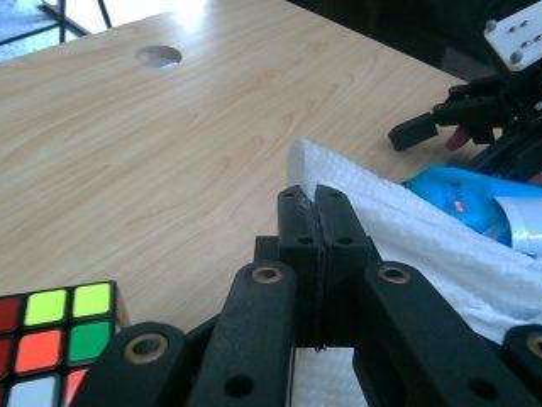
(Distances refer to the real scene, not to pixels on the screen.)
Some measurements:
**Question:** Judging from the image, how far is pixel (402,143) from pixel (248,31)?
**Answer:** 25.9 cm.

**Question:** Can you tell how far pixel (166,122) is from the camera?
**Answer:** 33.2 cm.

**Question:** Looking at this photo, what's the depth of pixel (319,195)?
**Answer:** 10.6 cm.

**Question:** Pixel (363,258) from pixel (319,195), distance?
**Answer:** 3.1 cm.

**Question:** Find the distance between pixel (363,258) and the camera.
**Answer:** 7.8 cm.

